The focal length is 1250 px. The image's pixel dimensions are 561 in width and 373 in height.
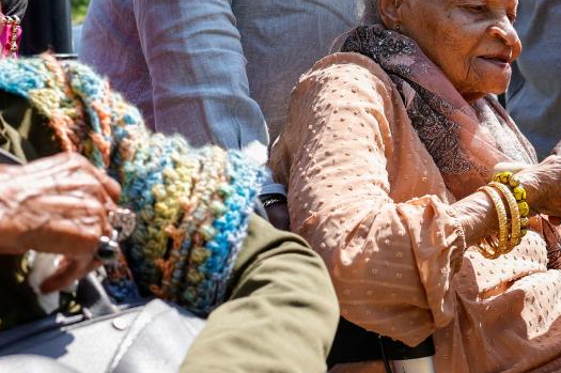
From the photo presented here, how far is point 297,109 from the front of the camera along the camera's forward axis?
2.44m

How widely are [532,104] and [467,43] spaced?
41.7 inches

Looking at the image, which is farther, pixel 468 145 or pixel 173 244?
pixel 468 145

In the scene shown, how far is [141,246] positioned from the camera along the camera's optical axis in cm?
177

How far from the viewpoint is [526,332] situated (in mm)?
2317

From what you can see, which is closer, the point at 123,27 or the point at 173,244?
the point at 173,244

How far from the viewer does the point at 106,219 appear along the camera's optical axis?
1.57 metres

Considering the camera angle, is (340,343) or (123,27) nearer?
(340,343)

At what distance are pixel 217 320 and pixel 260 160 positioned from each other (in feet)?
3.37

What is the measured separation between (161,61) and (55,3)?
186cm

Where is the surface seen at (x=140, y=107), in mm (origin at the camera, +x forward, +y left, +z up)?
(3022, 332, 187)

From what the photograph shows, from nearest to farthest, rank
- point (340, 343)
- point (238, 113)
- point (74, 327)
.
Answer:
1. point (74, 327)
2. point (340, 343)
3. point (238, 113)

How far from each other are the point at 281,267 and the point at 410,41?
0.98 metres

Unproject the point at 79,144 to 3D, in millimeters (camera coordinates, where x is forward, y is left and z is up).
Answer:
(1811, 285, 59)

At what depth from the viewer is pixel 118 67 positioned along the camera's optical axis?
3089mm

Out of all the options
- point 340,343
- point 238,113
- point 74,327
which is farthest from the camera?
point 238,113

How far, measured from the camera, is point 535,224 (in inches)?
101

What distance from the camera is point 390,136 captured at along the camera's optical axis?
7.90 ft

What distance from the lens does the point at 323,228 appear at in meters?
2.18

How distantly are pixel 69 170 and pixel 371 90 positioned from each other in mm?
994

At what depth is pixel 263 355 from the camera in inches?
62.7

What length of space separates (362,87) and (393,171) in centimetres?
18

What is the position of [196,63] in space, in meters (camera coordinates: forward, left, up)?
(2.70, 0.18, 0.26)
